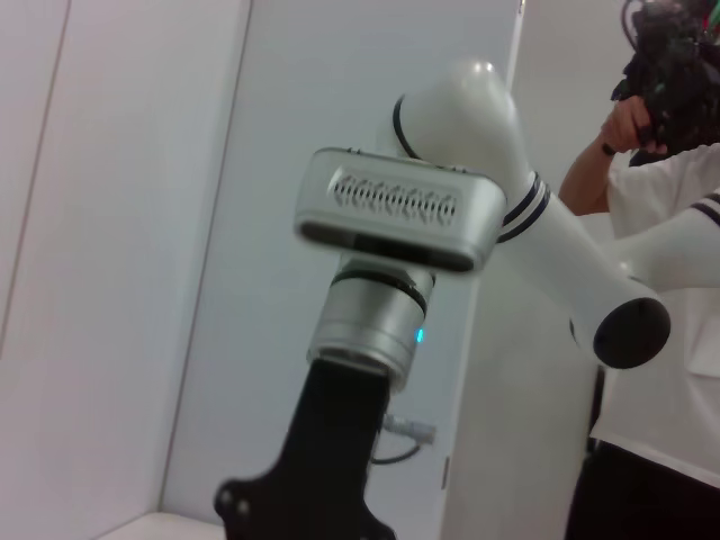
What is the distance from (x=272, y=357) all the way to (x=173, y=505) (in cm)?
25.2

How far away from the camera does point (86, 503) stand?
79.2 centimetres

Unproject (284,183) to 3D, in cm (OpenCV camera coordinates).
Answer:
(-9.9, -12.8, 97.9)

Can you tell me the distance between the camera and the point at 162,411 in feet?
3.08

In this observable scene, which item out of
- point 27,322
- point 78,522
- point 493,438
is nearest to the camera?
point 27,322

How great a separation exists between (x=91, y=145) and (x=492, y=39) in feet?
1.81

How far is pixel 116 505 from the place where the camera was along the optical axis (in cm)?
86.1

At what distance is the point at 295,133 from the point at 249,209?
128 mm

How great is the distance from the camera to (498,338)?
1939 mm

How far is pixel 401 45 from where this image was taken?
0.96m

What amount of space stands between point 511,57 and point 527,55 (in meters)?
1.14

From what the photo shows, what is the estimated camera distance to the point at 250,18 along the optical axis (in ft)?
3.27

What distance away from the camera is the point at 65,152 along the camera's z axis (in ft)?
2.14

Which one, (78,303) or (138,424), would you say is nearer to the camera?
(78,303)

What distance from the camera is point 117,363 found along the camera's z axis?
80.7 centimetres

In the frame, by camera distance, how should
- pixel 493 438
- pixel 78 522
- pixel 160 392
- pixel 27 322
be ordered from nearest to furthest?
pixel 27 322 → pixel 78 522 → pixel 160 392 → pixel 493 438

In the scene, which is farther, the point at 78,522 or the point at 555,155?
the point at 555,155

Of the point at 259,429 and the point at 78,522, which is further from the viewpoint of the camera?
the point at 259,429

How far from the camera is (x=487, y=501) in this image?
1.90m

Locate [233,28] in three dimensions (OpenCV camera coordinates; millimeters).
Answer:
(-167, -343, 967)

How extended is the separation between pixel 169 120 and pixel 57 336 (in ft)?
0.97

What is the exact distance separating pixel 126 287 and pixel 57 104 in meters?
0.24

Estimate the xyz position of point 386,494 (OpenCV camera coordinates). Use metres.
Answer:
(0.045, 0.301, 0.936)
